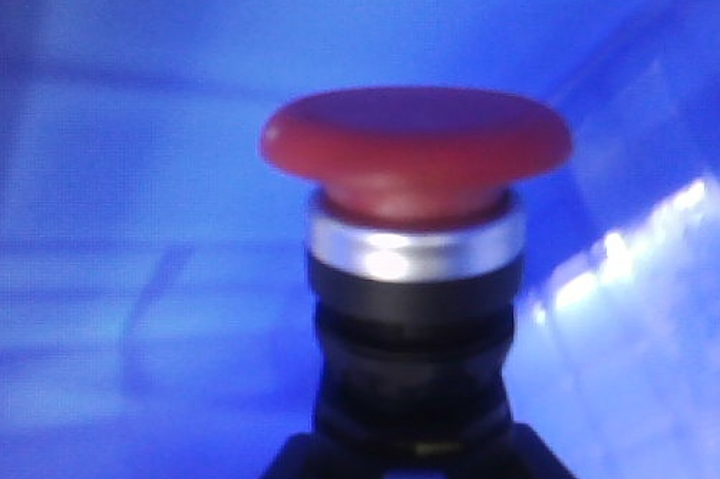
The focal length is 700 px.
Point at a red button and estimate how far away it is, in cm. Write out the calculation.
Pixel: (412, 158)
Edges: (264, 157), (567, 157)
Size in the image = 567 − 264 = 303 px
Real size ≈ 3.6 cm
Distance = focal length × real size ÷ size in the image = 700 × 3.6 ÷ 303 = 8.3 cm
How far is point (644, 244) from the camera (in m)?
0.173
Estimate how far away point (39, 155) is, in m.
0.150
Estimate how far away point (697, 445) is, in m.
0.165
